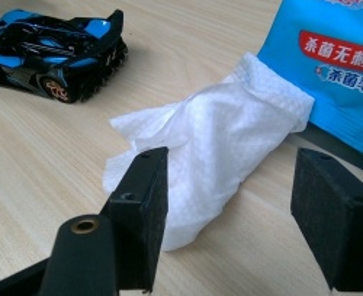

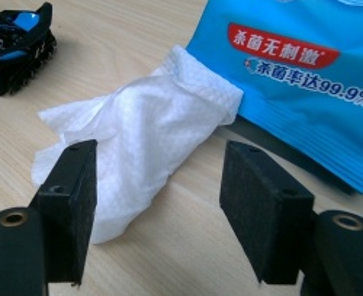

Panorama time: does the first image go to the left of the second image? yes
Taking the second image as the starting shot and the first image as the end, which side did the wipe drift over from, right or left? left
